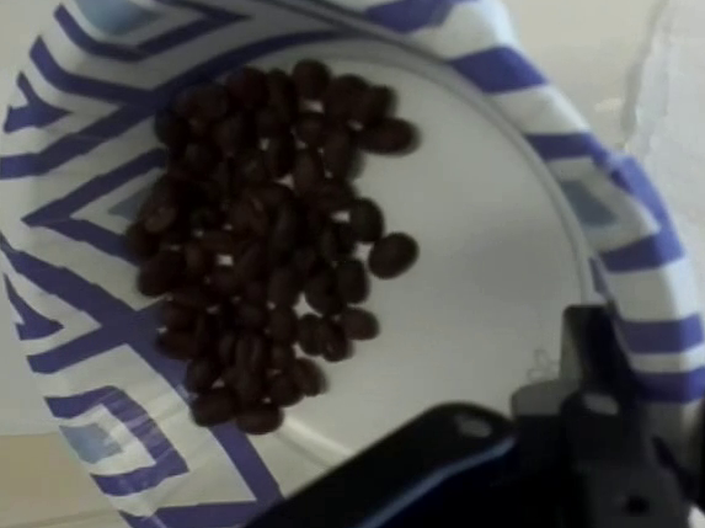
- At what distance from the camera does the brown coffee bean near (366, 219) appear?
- 19.8cm
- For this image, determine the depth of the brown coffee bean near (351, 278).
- 20.5cm
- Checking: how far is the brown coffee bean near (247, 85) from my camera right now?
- 18.3cm
